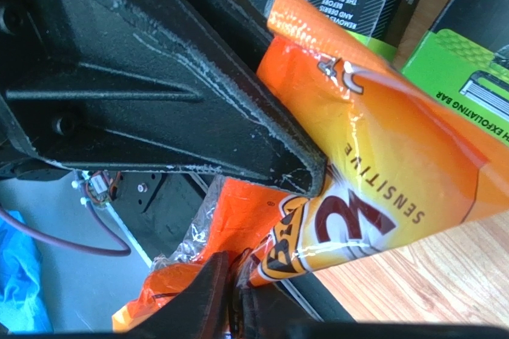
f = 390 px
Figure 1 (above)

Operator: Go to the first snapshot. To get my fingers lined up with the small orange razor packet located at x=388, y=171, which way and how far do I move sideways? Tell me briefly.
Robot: I'd say 3.2cm to the right.
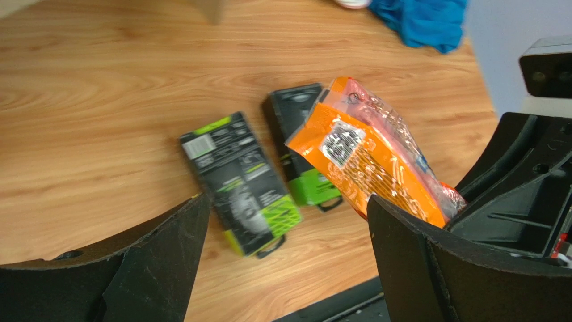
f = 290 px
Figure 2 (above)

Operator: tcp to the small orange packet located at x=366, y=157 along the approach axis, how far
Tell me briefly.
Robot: Approx. 4.2cm.
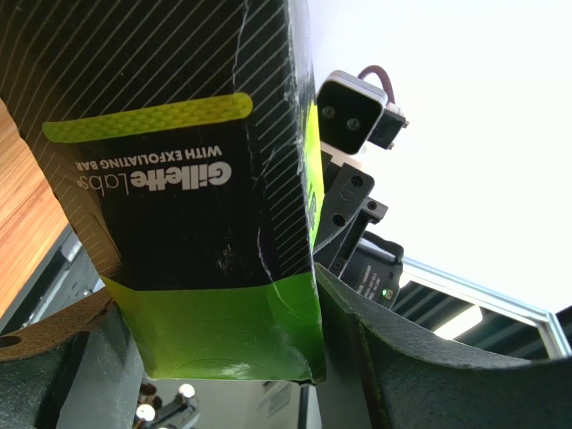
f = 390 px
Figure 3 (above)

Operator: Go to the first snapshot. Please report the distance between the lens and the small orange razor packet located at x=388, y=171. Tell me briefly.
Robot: That's 7.9cm.
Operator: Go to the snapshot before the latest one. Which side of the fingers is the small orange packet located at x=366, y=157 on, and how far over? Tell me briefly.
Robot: Probably 4.9cm to the right.
